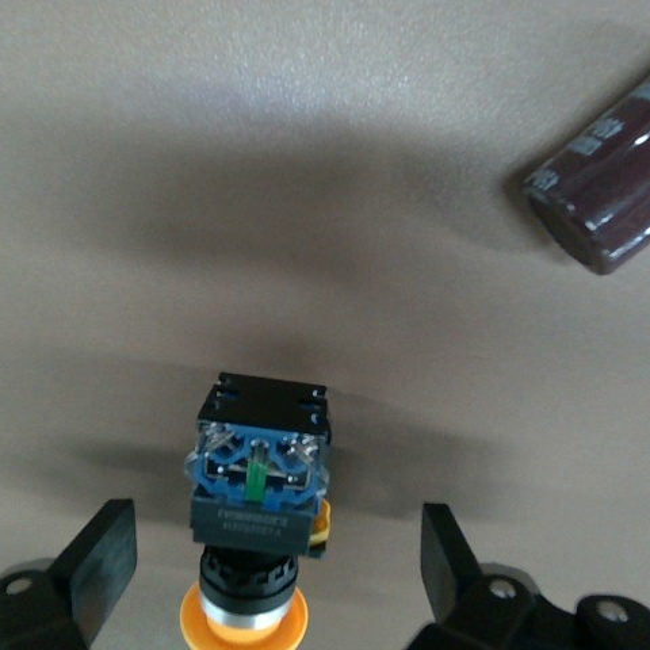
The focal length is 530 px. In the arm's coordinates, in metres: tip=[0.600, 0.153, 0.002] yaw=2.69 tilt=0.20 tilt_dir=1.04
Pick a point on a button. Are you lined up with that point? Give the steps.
Button: pixel (256, 532)
Where the gripper would land: (283, 517)
Offset right in the image ≈ -0.004 m
Offset up in the image ≈ 0.013 m (measured parallel to the ground, though from here the point appears below the landing spot)
Image right, in the arm's axes = (cos(yaw), sin(yaw)) = (cos(2.69), sin(2.69)) = (-0.900, 0.436)
Image up, in the arm's axes = (-sin(yaw), cos(yaw)) = (-0.436, -0.900)
Move = offset right × image right + offset up × image up = -0.004 × (-0.900, 0.436) + 0.013 × (-0.436, -0.900) = (-0.002, -0.013) m
Goal = tip + move = (0.600, 0.153) + (-0.002, -0.013) = (0.598, 0.140) m
Distance to move = √((-0.002)² + (-0.013)²) = 0.013 m
Lined up (within 0.02 m)? 0.013 < 0.02, so yes
